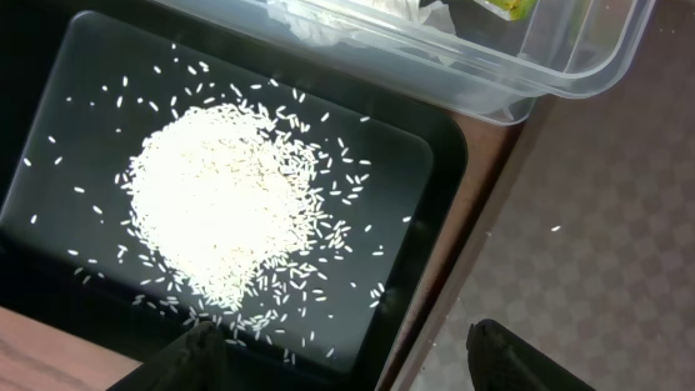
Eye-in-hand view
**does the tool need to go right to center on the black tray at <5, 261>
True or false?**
false

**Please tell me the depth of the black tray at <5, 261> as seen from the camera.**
26.1 cm

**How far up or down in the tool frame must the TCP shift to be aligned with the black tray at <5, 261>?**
7.9 cm down

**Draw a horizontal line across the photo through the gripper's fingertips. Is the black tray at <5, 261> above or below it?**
above

